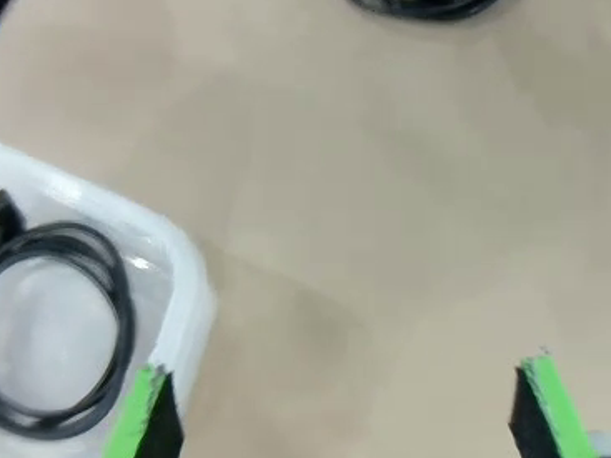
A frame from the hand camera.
How far away from the viewer does point (272,225) sit? Roughly is fine.
Answer:
Approx. 0.41 m
How big is the depth gap between point (147,107) and point (598,302)? Roughly is fine.
Answer:
Approx. 0.08 m
From the camera's point of view, is point (418,27) or point (195,273) farther away?
Answer:
Point (418,27)
Give me the depth of the box at pixel (57,237). Roughly is fine.
Answer:
Approx. 0.40 m
Find the depth of point (430,179). Roughly is fine.
Answer:
Approx. 0.40 m
Distance of the box at pixel (57,237) relative to point (430,179)? Roughly is fine.
Answer:
Approx. 0.26 m
